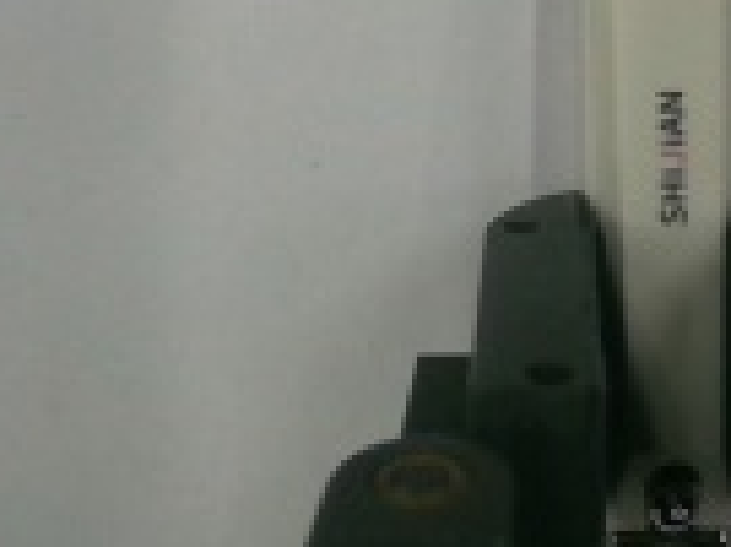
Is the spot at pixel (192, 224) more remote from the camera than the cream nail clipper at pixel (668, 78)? Yes
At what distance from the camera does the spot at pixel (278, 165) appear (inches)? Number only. 4.4
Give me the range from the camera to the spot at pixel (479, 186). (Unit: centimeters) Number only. 11.0
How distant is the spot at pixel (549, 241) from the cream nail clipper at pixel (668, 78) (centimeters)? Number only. 1.5
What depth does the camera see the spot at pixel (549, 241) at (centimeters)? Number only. 8.8
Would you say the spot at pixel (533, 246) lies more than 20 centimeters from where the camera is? No
